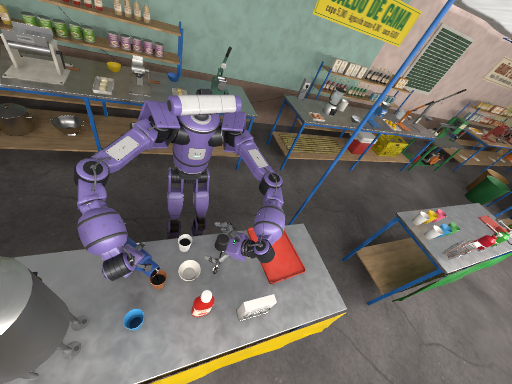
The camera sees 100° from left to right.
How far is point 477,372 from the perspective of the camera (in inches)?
82.14

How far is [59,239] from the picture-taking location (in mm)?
1786

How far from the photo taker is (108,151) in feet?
2.631

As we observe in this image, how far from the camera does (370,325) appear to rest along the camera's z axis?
2084mm

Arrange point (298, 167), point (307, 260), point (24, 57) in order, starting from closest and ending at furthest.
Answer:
point (307, 260), point (24, 57), point (298, 167)

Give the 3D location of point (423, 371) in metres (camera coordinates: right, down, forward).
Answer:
(1.508, 1.616, 1.943)

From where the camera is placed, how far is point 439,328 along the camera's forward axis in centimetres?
228.7

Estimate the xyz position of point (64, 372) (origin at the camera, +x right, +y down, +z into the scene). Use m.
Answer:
(-0.633, 0.597, 0.713)

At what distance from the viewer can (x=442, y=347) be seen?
7.062ft

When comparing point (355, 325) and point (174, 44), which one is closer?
point (355, 325)

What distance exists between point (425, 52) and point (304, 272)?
5.052 m

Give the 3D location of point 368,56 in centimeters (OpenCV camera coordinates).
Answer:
(196.6, -236.8, 377.0)

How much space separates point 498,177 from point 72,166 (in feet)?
24.963

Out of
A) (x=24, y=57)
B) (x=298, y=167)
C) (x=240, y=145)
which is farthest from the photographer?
(x=298, y=167)

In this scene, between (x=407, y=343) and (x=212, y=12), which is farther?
(x=212, y=12)

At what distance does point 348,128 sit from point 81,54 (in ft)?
11.512

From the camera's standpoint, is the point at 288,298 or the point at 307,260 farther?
the point at 307,260

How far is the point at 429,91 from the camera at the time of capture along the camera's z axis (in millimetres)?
4811

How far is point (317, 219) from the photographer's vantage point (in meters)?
2.839

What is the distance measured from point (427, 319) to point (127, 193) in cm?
346.5

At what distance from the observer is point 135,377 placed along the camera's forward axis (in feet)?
2.473

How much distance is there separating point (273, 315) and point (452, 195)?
17.478ft

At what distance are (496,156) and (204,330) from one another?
9585 millimetres
